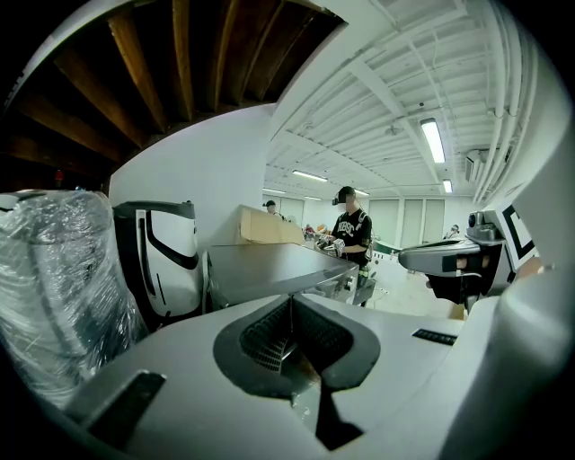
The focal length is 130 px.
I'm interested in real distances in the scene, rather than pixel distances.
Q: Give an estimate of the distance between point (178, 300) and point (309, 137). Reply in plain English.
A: About 295 centimetres, straight-line.
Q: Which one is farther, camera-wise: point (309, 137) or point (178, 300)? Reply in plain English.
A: Point (309, 137) is deeper.
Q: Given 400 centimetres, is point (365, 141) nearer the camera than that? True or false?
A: true
